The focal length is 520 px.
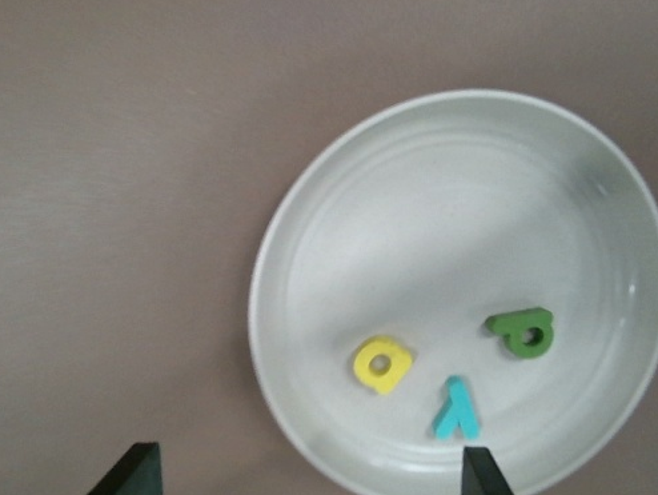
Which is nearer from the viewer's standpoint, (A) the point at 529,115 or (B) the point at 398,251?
(A) the point at 529,115

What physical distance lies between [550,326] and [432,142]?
0.358ft

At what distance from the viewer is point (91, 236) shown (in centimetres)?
24.2

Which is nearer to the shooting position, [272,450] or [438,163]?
[438,163]

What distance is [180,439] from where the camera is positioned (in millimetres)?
260

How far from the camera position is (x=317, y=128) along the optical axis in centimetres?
23.9

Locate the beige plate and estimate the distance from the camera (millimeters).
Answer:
[453,203], 244 millimeters

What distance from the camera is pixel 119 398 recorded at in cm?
25.5

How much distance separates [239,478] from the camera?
0.266 meters

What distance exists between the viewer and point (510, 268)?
25.1 cm

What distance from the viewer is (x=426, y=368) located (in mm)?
257

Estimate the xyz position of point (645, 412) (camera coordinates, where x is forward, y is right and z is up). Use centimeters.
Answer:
(27.1, 17.4, -9.1)

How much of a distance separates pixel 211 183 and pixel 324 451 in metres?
0.136

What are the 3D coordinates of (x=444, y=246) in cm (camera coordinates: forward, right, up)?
(24.7, 5.6, 0.1)

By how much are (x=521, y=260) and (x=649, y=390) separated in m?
0.108

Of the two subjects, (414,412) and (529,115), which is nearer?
(529,115)

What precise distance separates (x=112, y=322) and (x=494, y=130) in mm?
199

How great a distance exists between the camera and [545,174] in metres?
0.239
